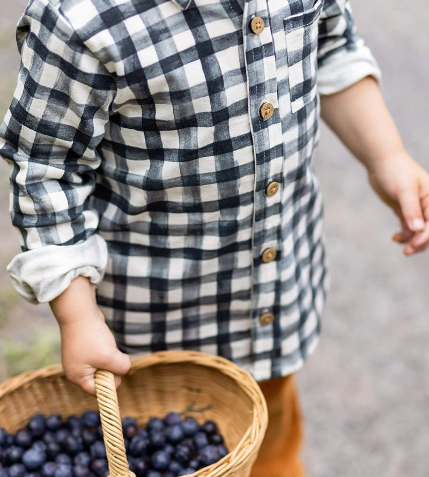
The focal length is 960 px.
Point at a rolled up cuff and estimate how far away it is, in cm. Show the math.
Pixel: (57, 268)
Edge pixels: (12, 283), (106, 252)
Apparent span = sqrt((106 - 12)^2 + (283 - 252)^2) = 99 px
Real span: about 10.0 cm
Distance from the camera = focal length * real span / apparent span = 960 * 10.0 / 99 = 97.0 cm
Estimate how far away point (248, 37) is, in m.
0.95
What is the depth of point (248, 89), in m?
0.97
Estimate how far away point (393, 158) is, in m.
1.17
